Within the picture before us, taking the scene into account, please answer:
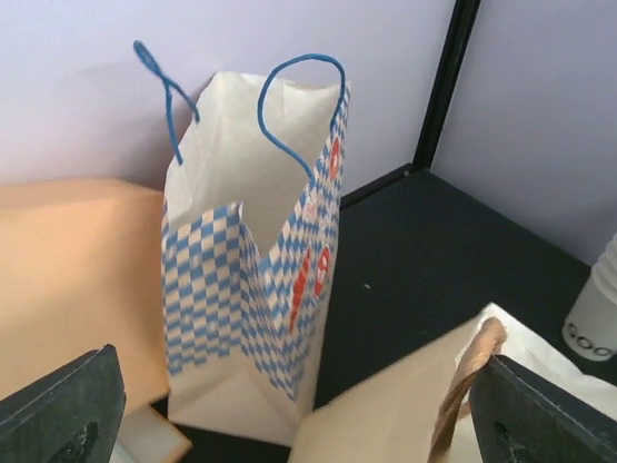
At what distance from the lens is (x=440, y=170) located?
0.895 m

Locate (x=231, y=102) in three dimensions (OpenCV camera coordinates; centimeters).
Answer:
(-8.6, -14.4, 48.5)

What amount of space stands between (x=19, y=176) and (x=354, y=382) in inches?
16.39

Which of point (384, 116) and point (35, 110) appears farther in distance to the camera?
point (384, 116)

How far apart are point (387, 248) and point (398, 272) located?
1.94 inches

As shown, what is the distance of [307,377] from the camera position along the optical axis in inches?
17.05

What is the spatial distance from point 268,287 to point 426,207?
53.6cm

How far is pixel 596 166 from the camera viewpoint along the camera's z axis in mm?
669

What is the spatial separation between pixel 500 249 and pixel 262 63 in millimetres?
467

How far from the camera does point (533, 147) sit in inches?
28.76

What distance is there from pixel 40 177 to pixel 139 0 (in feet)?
0.630

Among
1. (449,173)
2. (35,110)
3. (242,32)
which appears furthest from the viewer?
(449,173)

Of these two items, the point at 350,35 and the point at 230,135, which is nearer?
the point at 230,135

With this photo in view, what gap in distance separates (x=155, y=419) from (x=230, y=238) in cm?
24.5

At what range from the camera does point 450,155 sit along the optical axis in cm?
86.1

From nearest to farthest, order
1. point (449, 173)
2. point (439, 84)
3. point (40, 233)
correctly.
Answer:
1. point (40, 233)
2. point (439, 84)
3. point (449, 173)

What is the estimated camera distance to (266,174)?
1.681 feet

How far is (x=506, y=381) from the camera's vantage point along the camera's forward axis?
0.082m

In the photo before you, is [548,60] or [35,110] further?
[548,60]

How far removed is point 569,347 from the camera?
22.52 inches

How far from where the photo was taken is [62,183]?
0.400m

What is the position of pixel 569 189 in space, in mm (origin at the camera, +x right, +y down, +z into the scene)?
(425, -68, 714)

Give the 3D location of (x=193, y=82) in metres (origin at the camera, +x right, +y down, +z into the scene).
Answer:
(-0.125, -0.162, 0.467)
